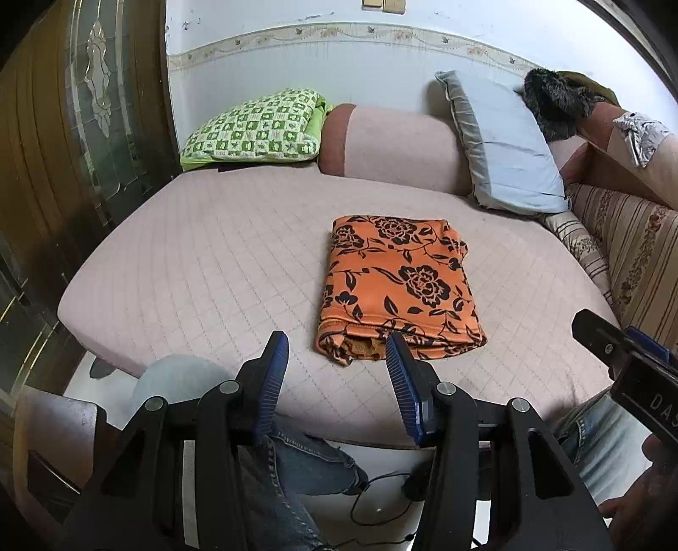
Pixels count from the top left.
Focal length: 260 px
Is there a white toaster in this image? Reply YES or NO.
NO

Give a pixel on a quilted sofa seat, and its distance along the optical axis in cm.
(212, 254), 49.1 cm

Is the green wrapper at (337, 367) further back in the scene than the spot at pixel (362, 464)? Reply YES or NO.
no green wrapper in view

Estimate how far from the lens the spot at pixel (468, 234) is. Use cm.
~59.9 cm

